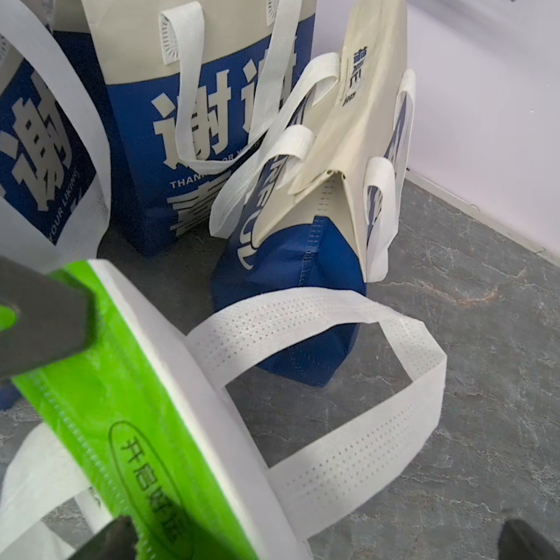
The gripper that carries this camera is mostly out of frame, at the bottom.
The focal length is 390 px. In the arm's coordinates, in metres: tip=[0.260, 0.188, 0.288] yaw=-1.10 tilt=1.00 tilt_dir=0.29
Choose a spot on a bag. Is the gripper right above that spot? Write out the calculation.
Bag: at (133, 403)
Going straight down, the gripper lands at: (226, 553)
Offset right in the image ~ -0.049 m
Offset up in the image ~ 0.030 m
Image right, in the arm's axes = (cos(yaw), sin(yaw)) = (cos(-1.10), sin(-1.10)) = (0.454, -0.891)
Image up, in the arm's axes = (-sin(yaw), cos(yaw)) = (0.891, 0.454)
Move = offset right * image right + offset up * image up = -0.049 * (0.454, -0.891) + 0.030 * (0.891, 0.454) = (0.004, 0.057) m
Target = tip + move = (0.260, 0.188) + (0.004, 0.057) = (0.264, 0.245) m
Length of the move = sqrt(0.004**2 + 0.057**2) = 0.057 m
Lined up (within 0.02 m)? 0.057 >= 0.02, so no
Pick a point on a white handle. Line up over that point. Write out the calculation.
White handle: at (246, 343)
Going straight down, the gripper lands at: (226, 553)
Offset right in the image ~ -0.019 m (measured in the arm's xy plane; from this camera angle, the point appears right of the landing spot)
Offset up in the image ~ 0.064 m
Image right, in the arm's axes = (cos(yaw), sin(yaw)) = (cos(-1.10), sin(-1.10)) = (0.454, -0.891)
Image up, in the arm's axes = (-sin(yaw), cos(yaw)) = (0.891, 0.454)
Move = offset right * image right + offset up * image up = -0.019 * (0.454, -0.891) + 0.064 * (0.891, 0.454) = (0.048, 0.046) m
Target = tip + move = (0.260, 0.188) + (0.048, 0.046) = (0.308, 0.234) m
Length of the move = sqrt(0.048**2 + 0.046**2) = 0.066 m
Already lined up (within 0.02 m)? 0.066 >= 0.02, so no
